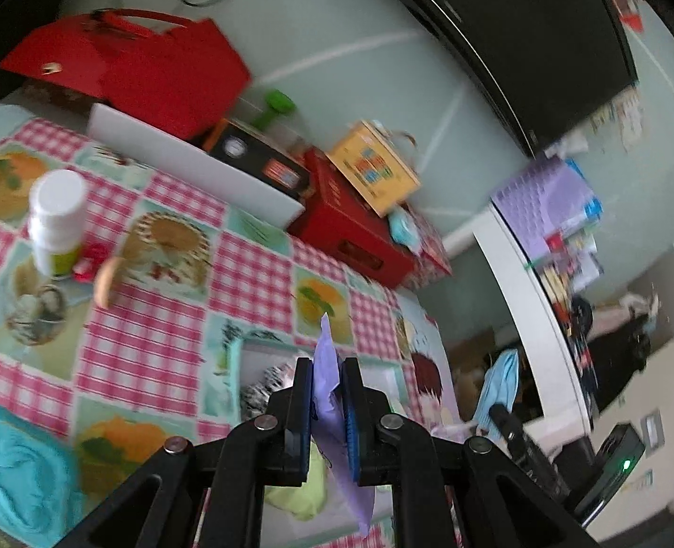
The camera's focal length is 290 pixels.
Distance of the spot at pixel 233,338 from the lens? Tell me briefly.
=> In camera coordinates, the spot at pixel 233,338 has a depth of 30.9 centimeters.
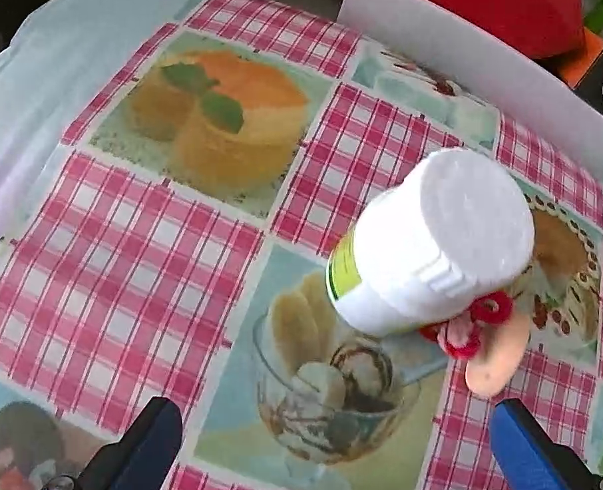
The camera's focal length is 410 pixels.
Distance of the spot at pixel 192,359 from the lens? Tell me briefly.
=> In camera coordinates, the spot at pixel 192,359 has a depth of 18.4 centimeters.
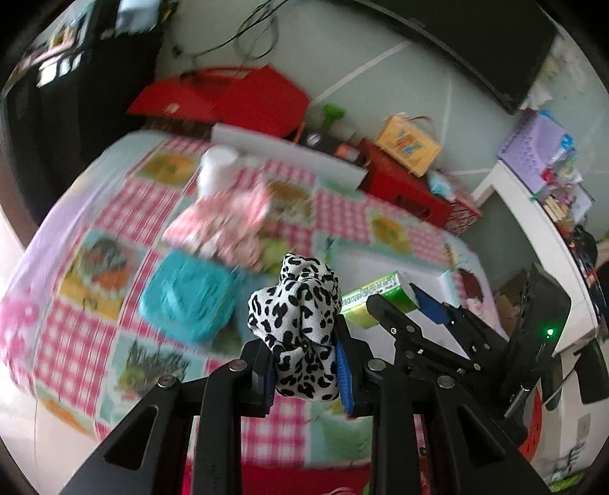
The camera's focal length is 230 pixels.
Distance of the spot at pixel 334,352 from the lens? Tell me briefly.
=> In camera coordinates, the spot at pixel 334,352 has a depth of 9.4 centimeters.
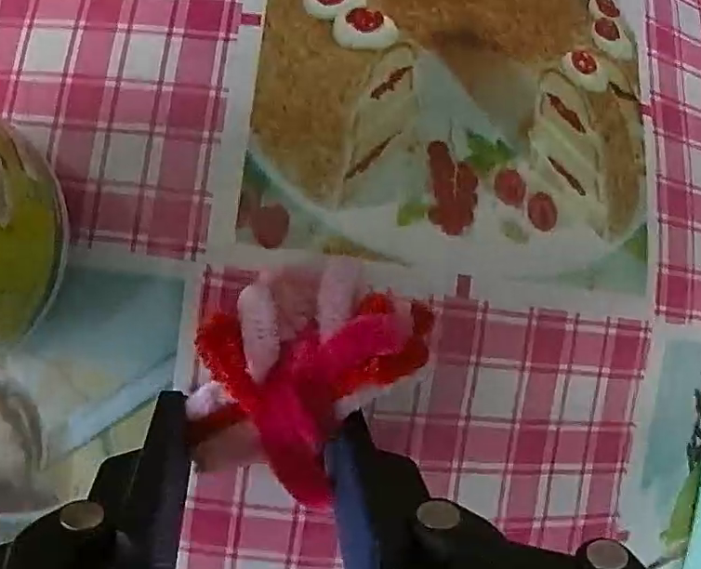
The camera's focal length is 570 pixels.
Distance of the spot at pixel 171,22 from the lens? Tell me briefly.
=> In camera coordinates, the spot at pixel 171,22 has a depth of 12.6 centimeters.
